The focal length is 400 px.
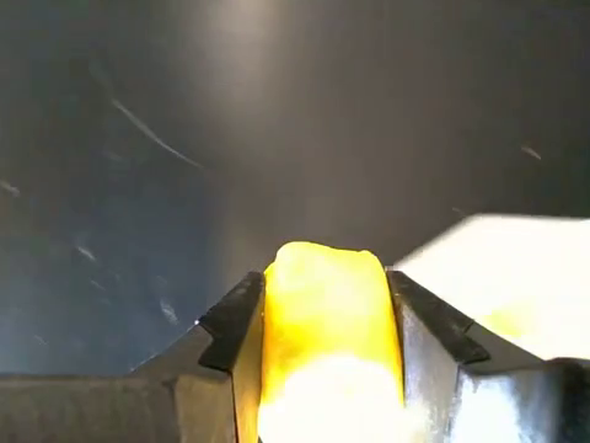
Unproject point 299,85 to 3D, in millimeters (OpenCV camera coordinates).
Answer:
(2, -77, 226)

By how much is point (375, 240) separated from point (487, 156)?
8.9 centimetres

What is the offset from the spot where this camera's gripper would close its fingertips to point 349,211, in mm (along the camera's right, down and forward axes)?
(25, -26, 133)

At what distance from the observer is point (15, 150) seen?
20.6 cm

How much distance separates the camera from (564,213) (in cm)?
27.0

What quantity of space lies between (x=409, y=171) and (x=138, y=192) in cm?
16.0

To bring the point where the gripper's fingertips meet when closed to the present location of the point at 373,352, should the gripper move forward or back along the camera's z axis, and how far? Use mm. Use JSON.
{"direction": "back", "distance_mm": 25}

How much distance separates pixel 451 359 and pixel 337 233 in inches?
7.08

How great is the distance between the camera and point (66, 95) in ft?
0.676

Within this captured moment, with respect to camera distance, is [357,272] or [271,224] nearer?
[357,272]

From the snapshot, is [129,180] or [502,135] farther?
[502,135]

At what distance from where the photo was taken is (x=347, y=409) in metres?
0.083

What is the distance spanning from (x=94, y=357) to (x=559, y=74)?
0.334m

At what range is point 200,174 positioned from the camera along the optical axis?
0.224 m

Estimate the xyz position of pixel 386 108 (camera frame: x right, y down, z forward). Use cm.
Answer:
(5.4, -6.7, 23.7)

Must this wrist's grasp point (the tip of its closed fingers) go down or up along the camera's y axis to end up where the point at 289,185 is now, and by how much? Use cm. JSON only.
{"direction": "up", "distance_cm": 4.1}

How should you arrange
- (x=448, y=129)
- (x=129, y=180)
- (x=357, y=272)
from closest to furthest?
(x=357, y=272), (x=129, y=180), (x=448, y=129)

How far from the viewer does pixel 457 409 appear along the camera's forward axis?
0.208 ft

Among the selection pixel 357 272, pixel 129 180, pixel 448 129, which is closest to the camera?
pixel 357 272

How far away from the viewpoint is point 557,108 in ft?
0.841

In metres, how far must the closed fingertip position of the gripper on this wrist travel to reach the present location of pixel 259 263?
0.132

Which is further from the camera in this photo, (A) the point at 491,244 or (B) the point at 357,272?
(A) the point at 491,244

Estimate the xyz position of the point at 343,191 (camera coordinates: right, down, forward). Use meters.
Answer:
(0.029, -0.018, 0.240)

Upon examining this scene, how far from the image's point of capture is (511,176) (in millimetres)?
258

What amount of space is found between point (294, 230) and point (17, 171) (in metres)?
0.154

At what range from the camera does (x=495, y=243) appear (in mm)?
262

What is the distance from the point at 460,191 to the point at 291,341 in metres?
0.204
